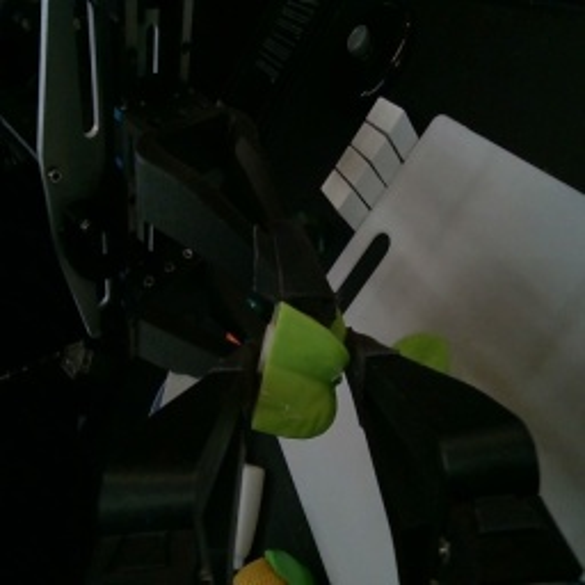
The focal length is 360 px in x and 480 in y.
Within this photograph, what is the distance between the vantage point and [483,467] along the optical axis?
0.07 metres

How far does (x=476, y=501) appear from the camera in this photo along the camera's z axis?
2.81 inches

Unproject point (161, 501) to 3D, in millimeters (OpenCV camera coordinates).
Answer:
(-26, 30, 69)

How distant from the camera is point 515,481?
7.2 centimetres

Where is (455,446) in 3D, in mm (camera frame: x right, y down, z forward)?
(33, 23, 73)

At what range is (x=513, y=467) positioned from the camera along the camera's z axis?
72 mm

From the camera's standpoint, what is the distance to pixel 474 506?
71 millimetres

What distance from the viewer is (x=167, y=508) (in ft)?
0.23

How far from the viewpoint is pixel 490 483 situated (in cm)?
7.1

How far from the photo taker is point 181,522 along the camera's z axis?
0.226 feet

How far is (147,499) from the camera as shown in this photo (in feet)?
0.23
